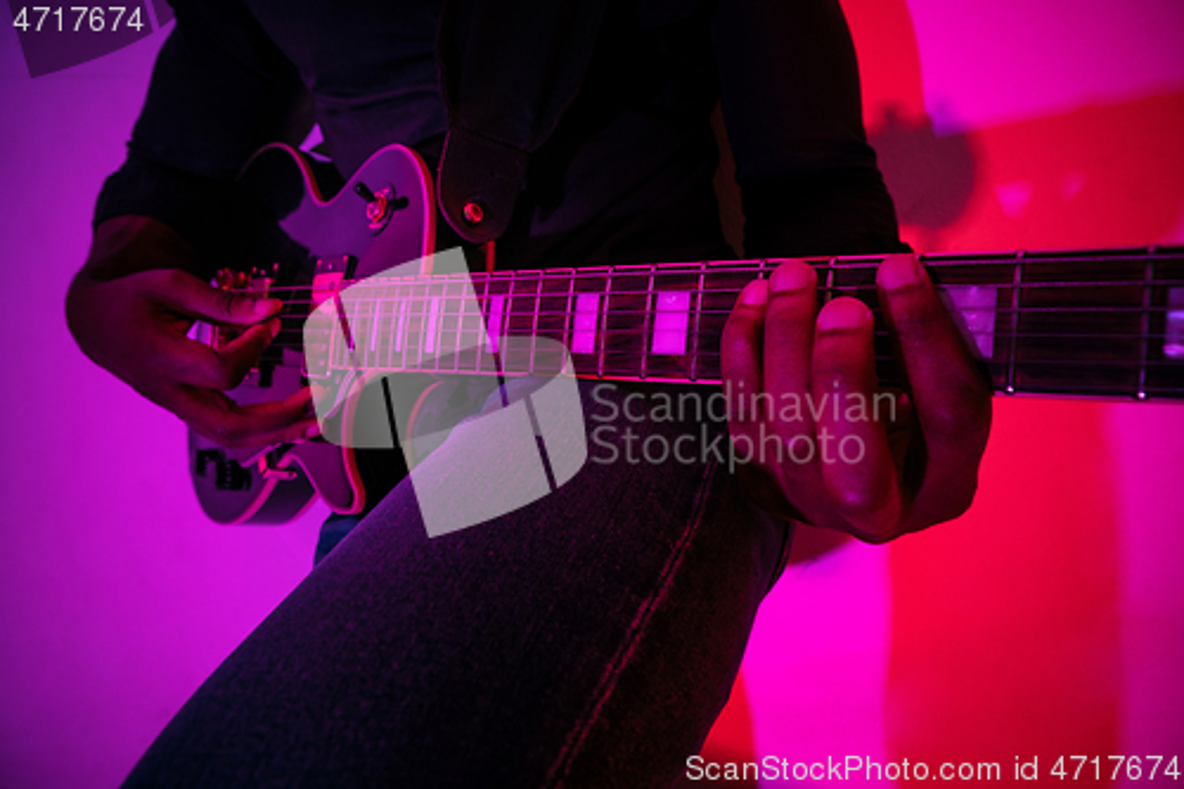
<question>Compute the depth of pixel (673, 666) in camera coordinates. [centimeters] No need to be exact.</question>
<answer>The camera is 23 centimeters from pixel (673, 666).</answer>
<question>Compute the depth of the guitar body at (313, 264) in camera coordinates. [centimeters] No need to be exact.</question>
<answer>The camera is 41 centimeters from the guitar body at (313, 264).</answer>
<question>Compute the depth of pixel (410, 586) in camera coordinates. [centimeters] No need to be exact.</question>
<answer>The camera is 24 centimeters from pixel (410, 586).</answer>
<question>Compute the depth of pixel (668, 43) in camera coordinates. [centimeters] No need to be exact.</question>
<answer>The camera is 35 centimeters from pixel (668, 43).</answer>
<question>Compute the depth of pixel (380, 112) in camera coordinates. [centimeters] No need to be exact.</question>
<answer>The camera is 41 centimeters from pixel (380, 112).</answer>
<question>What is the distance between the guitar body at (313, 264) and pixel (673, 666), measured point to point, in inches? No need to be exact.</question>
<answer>Just about 14 inches.</answer>
